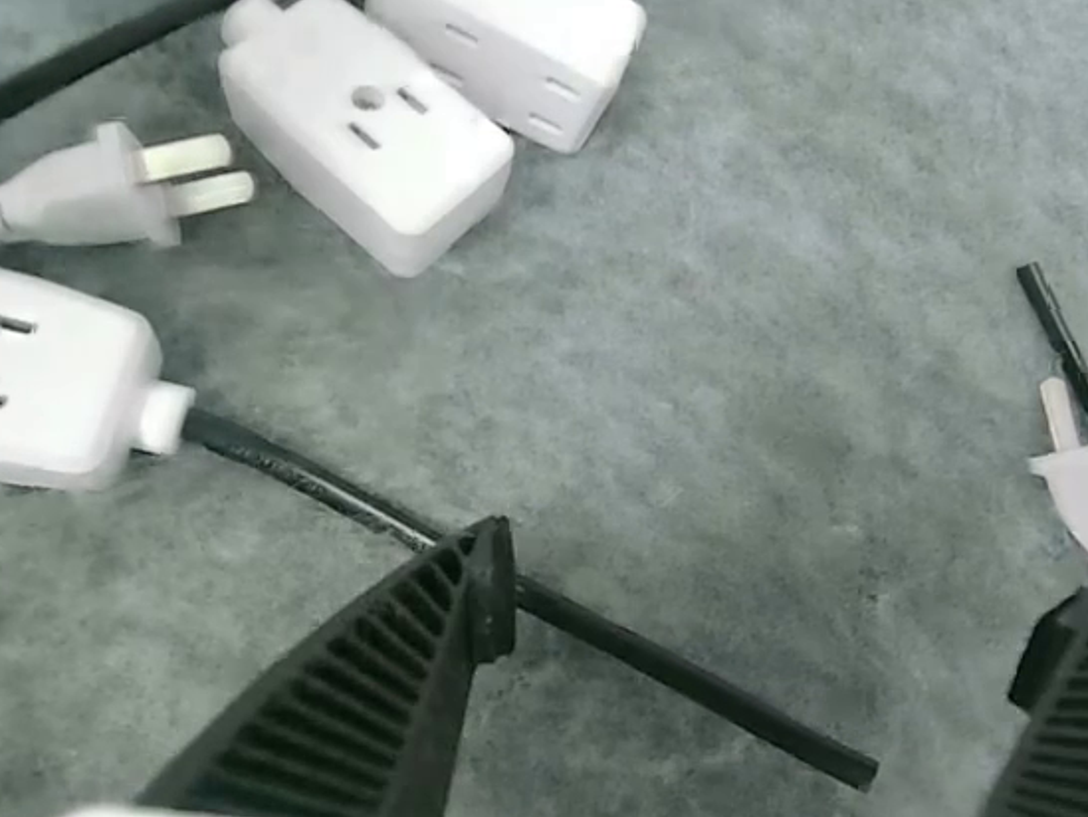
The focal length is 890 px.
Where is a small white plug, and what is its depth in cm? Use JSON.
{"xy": [100, 191], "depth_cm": 14.8}
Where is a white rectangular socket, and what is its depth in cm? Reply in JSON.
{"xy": [371, 137], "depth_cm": 16.1}
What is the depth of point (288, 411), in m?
0.16
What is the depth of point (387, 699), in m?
0.09
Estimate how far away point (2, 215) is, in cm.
15.1
